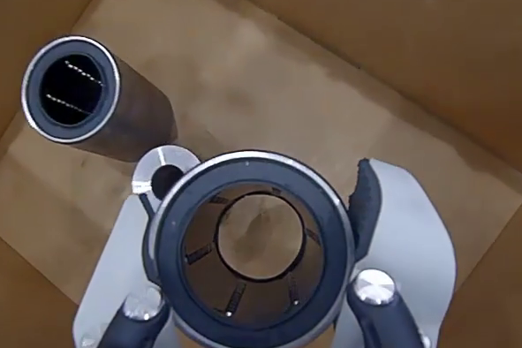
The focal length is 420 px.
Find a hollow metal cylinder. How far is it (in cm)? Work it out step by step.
Pixel: (80, 95)
Edges: (69, 144), (128, 66)
Size in pixels = sqrt((128 - 69)^2 + (144 - 66)^2) = 98 px
Actual size ≈ 4.6 cm
Depth = focal length * actual size / size in pixels = 420 * 4.6 / 98 = 19.7 cm
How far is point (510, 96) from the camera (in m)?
0.162
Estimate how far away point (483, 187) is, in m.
0.222
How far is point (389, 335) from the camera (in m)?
0.078
